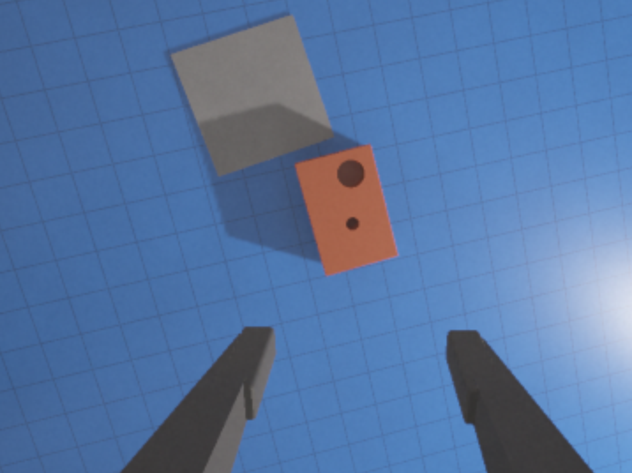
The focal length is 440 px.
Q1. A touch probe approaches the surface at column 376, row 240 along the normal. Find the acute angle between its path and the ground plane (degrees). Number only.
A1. 90

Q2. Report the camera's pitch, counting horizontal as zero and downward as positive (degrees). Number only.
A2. 79

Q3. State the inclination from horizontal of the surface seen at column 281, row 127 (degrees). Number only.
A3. 0

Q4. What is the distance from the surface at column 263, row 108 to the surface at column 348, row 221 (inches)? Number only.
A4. 4

